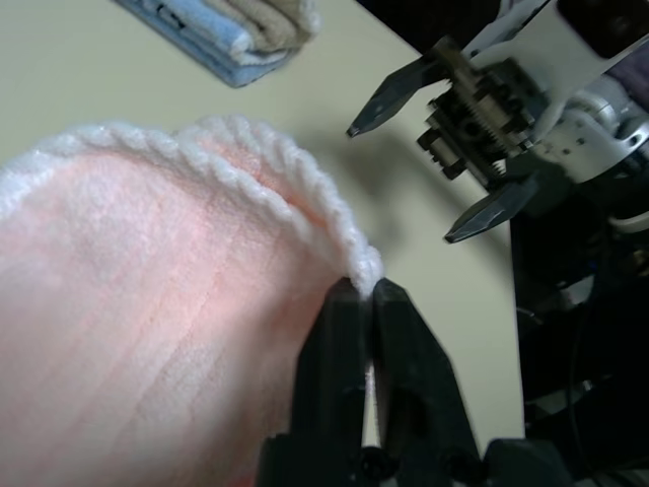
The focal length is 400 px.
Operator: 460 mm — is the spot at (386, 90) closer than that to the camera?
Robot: Yes.
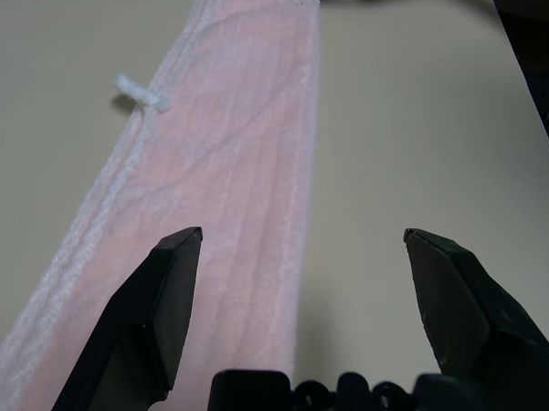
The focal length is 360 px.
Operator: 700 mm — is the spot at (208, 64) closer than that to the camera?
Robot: Yes.
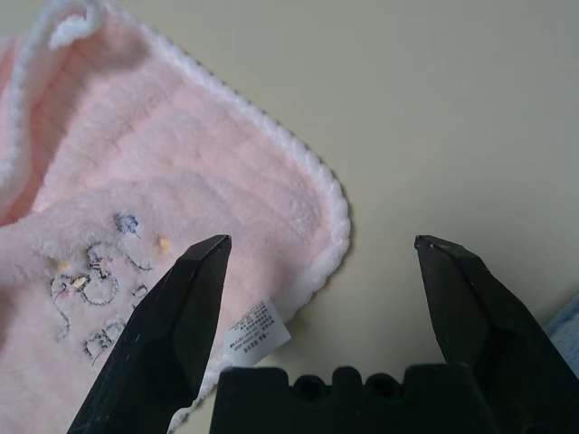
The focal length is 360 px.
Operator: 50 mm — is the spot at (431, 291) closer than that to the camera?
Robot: No.
